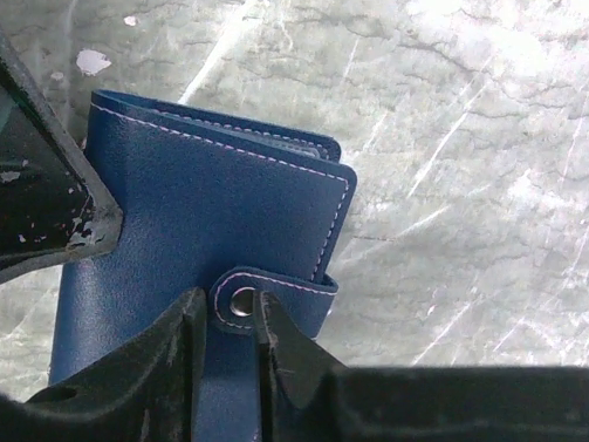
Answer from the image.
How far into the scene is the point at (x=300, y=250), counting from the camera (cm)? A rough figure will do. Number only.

15

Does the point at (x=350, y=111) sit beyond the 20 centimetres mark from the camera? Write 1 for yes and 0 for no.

0

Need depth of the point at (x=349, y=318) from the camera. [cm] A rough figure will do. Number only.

18

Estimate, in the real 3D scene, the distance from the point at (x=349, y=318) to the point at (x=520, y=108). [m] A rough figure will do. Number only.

0.09

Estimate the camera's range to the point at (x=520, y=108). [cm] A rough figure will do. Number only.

17

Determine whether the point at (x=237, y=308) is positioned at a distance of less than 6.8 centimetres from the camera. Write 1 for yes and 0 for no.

0

